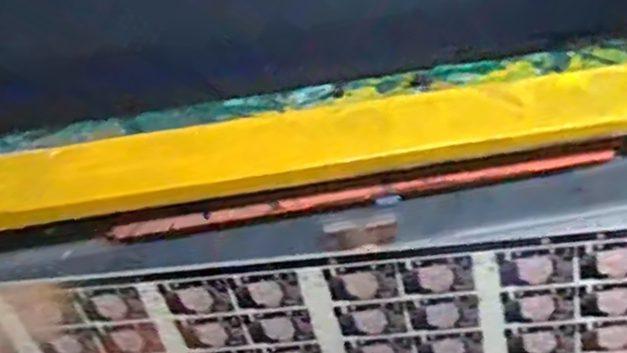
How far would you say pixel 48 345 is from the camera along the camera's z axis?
390 millimetres

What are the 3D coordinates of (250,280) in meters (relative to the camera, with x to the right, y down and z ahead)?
(-0.030, 0.053, 0.338)

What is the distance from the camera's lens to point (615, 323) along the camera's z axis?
30.9cm

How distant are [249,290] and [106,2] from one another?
0.753 m

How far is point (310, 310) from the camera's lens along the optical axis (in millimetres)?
341

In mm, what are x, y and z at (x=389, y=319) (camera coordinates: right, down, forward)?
(39, 74, 334)

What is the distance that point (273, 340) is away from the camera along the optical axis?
35.5 cm

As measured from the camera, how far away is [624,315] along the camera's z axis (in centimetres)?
30.6

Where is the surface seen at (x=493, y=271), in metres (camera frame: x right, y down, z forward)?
(0.086, 0.046, 0.308)

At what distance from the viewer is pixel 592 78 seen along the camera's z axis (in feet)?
1.378

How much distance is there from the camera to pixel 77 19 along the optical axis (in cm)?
95.3

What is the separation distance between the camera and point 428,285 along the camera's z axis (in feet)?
1.045

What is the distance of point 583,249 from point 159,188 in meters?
0.254

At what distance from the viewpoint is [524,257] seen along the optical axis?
0.300 metres

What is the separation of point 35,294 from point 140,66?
69.8 centimetres

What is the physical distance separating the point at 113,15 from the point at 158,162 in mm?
621
